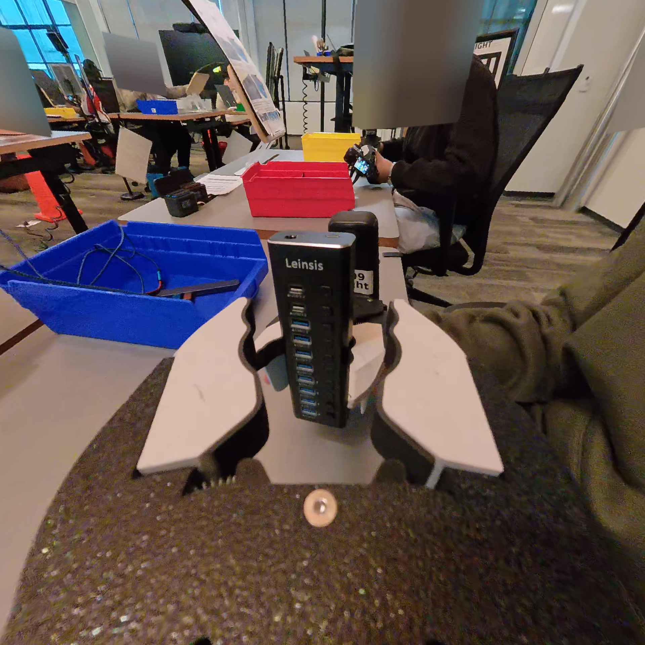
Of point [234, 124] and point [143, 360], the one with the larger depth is point [234, 124].
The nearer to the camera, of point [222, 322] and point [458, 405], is point [458, 405].
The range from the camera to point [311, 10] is 457 cm.
